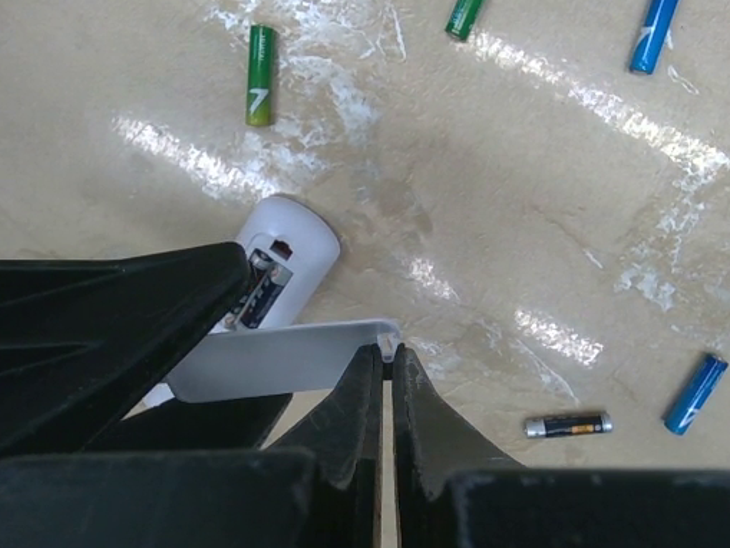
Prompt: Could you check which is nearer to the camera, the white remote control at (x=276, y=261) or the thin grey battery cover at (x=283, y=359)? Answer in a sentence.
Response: Of the white remote control at (x=276, y=261) and the thin grey battery cover at (x=283, y=359), the camera is closer to the thin grey battery cover.

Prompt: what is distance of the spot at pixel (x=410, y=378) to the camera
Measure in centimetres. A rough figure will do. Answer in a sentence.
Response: The camera sees the spot at pixel (x=410, y=378) at a depth of 12 cm.

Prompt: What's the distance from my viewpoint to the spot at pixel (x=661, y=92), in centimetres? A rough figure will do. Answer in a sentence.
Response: The spot at pixel (x=661, y=92) has a depth from the camera of 24 cm.

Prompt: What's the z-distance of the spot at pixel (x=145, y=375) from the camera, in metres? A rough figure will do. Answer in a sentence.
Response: The spot at pixel (x=145, y=375) appears at a camera distance of 0.11 m.

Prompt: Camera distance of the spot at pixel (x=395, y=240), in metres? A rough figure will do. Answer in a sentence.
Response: Measured from the camera, the spot at pixel (x=395, y=240) is 0.28 m away.

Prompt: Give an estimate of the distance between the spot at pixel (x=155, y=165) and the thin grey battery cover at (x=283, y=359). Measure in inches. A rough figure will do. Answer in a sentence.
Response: The Euclidean distance from the spot at pixel (x=155, y=165) to the thin grey battery cover at (x=283, y=359) measures 7 in.

